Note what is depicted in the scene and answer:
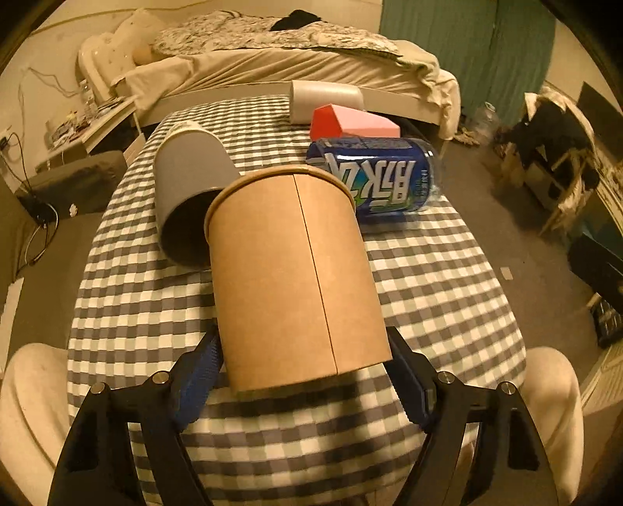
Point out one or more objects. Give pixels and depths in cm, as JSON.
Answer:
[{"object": "checked tablecloth", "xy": [428, 280], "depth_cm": 17.3}, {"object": "brown paper cup", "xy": [296, 273], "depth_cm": 8.5}, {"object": "grey cup", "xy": [191, 179], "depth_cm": 12.7}]

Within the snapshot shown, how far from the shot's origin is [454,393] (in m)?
0.062

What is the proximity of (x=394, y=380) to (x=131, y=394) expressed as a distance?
10.5 cm

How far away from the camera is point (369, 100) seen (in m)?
0.988

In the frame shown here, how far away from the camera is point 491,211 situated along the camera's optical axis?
1.071 m

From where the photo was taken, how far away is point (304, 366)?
0.074 meters

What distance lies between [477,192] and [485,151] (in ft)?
3.479

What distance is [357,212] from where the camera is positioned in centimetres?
17.6

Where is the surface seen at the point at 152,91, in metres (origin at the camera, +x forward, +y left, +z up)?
(0.793, 0.769, 0.898)

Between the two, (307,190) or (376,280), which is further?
(376,280)

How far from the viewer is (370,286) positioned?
0.097 m

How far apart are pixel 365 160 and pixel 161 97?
1.304 m

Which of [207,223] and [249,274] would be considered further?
[207,223]

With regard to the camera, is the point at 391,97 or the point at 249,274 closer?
the point at 249,274

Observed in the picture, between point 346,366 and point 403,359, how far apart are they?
27mm

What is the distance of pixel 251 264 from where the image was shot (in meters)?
0.089

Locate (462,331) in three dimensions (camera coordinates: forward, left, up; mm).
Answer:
(149, -123, -49)

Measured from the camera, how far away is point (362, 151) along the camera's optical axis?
156 millimetres
